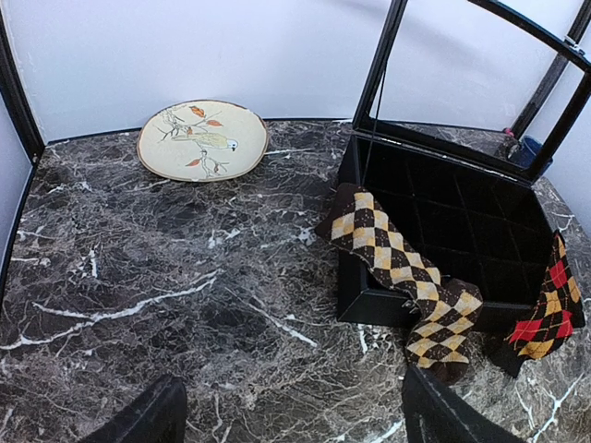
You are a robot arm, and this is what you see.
Question: Horizontally in the frame, is the case at (431,148) to the right or left of the hand?
Answer: Right.

Question: Compared with the sock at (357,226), which side is the marble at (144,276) on in the image, left or right?
Answer: Left.

